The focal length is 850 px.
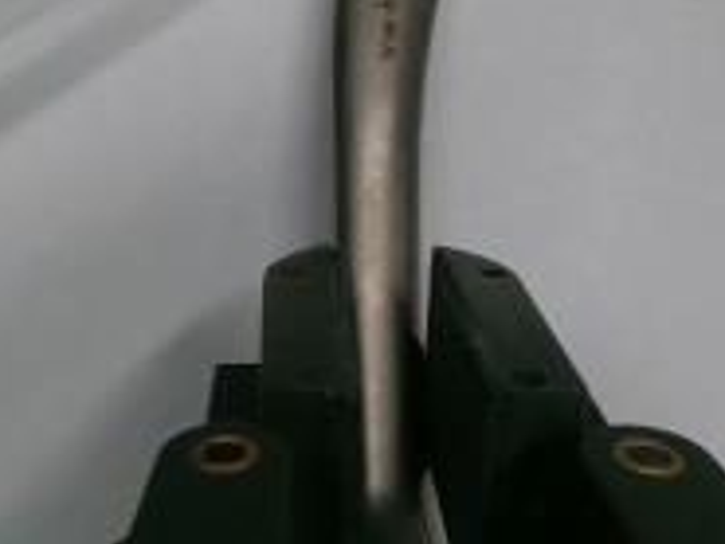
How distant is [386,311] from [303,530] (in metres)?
0.03

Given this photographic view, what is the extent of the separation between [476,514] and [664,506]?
0.061 feet

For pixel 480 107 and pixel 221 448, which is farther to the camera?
pixel 480 107

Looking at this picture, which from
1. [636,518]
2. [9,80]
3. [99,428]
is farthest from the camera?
[9,80]

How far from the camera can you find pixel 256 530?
0.06 m

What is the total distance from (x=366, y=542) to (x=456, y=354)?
2.2 centimetres

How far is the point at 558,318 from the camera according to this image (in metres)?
0.12

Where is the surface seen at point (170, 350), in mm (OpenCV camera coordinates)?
(-27, 11, 116)

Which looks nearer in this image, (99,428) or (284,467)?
(284,467)

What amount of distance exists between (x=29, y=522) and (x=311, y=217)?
5.7cm

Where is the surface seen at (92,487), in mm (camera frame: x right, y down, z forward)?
(-35, 28, 108)

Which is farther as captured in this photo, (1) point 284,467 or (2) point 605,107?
(2) point 605,107

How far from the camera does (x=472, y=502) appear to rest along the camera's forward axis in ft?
0.25

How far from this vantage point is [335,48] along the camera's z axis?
0.423 ft

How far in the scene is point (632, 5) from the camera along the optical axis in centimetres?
15.0

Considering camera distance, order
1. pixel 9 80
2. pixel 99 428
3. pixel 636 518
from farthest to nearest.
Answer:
pixel 9 80, pixel 99 428, pixel 636 518

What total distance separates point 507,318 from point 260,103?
0.223 feet

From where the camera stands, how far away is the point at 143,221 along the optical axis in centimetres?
12.4

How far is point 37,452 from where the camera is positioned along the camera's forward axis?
109 mm

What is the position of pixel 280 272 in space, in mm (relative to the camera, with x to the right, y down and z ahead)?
(-9, 0, 94)

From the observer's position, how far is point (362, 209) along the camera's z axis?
10.3 centimetres

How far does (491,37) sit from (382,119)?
4.0 centimetres

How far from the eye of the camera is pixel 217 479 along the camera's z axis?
64 millimetres
